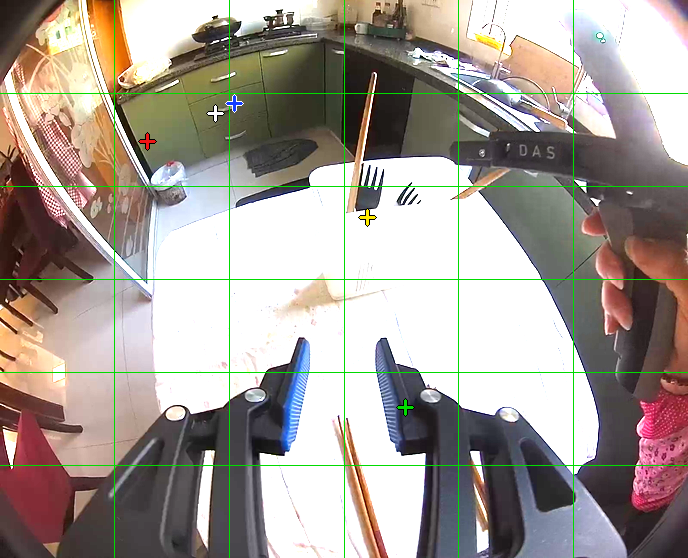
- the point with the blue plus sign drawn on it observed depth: 127.0 centimetres
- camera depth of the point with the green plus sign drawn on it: 7.7 centimetres
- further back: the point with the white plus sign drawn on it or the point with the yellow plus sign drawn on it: The point with the white plus sign drawn on it
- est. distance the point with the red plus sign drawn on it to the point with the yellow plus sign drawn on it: 177.6 centimetres
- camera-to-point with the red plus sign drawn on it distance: 114.8 centimetres
